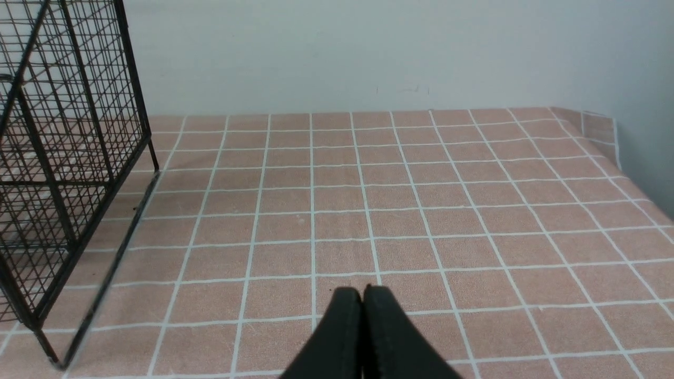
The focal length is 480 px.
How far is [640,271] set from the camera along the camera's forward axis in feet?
1.24

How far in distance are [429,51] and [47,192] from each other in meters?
0.43

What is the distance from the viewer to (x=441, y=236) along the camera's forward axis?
40.9 centimetres

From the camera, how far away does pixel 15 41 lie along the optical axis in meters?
0.51

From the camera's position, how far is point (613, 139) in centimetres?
58.8

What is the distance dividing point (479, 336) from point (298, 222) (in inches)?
7.00

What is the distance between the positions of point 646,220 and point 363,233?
0.26 meters

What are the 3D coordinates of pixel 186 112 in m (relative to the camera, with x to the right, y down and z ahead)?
(-0.186, -0.102, 0.587)

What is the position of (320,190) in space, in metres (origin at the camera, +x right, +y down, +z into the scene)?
(-0.017, -0.005, 0.464)

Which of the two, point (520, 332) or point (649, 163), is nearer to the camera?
point (520, 332)

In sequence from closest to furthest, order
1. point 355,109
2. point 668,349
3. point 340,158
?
point 668,349 < point 340,158 < point 355,109

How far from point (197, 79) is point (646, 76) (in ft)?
1.81

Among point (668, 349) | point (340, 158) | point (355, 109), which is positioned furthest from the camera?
point (355, 109)

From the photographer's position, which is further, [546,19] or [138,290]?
[546,19]

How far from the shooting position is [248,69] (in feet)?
1.83

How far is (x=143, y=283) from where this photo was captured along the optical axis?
0.36 meters

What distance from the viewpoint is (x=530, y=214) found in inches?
17.14

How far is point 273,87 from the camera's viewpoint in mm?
575

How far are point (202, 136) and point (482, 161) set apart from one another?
1.022 feet

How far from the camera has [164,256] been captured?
0.39 metres

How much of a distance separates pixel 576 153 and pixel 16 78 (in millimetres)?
511

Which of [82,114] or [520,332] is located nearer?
[520,332]

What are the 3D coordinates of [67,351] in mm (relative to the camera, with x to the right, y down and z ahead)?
(-173, 101, 307)
